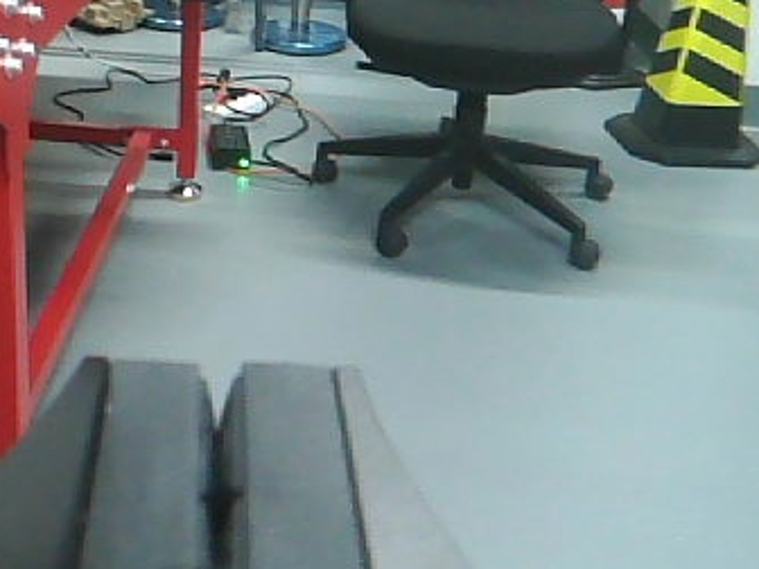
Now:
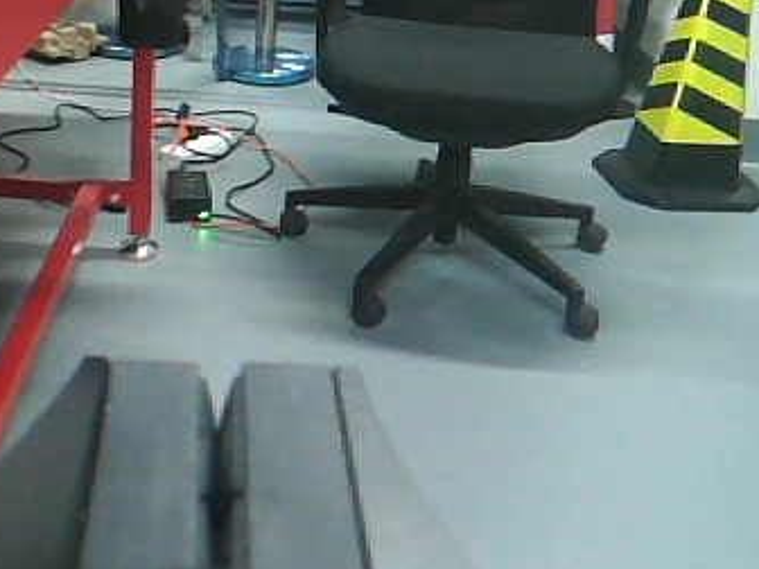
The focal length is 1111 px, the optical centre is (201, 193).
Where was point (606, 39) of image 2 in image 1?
[619, 12]
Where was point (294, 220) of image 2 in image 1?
[326, 168]
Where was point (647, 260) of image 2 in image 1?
[650, 207]
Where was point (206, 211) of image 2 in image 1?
[246, 158]
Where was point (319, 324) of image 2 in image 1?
[347, 254]
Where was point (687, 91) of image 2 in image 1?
[691, 56]
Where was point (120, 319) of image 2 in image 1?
[170, 248]
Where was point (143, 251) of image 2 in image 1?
[188, 192]
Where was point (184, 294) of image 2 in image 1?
[225, 228]
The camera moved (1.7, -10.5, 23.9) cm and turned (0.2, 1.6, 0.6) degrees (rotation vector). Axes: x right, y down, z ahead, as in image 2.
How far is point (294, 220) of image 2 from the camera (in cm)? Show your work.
Match in image 1: (326, 168)
Lens distortion: small
Corrected for the turn = (326, 168) rotated by (-0.2, -1.6, -0.6) degrees = (294, 171)
Disparity in y = 171 − 220 = -49 px
Pixels from centre = 171 − 193 = -22 px
Depth = (focal length × move down − pixels from centre × move ahead) ÷ disparity = (1111 × (-10.5) − (-22) × 23.9) ÷ (-49) = (-11665.5 − (-525.8)) ÷ (-49) = -11139.7 ÷ (-49) = 227.3 cm
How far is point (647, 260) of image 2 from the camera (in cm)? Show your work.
Match in image 1: (650, 207)
Lens distortion: small
Corrected for the turn = (650, 207) rotated by (-0.2, -1.6, -0.6) degrees = (614, 206)
Disparity in y = 206 − 260 = -54 px
Pixels from centre = 206 − 193 = 13 px
Depth = (focal length × move down − pixels from centre × move ahead) ÷ disparity = (1111 × (-10.5) − 13 × 23.9) ÷ (-54) = (-11665.5 − 310.7) ÷ (-54) = -11976.2 ÷ (-54) = 221.8 cm
